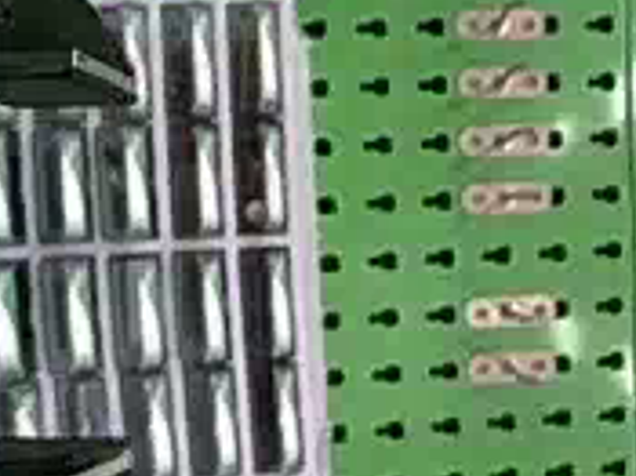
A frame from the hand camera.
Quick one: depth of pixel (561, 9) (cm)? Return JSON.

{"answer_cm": 70.0}

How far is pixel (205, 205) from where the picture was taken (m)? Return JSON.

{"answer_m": 0.561}

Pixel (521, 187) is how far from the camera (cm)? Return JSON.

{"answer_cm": 70.3}

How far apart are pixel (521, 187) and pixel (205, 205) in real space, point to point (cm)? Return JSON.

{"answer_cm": 29.7}

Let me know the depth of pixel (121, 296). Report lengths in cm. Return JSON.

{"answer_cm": 57.7}

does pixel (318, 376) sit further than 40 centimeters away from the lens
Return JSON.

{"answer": true}

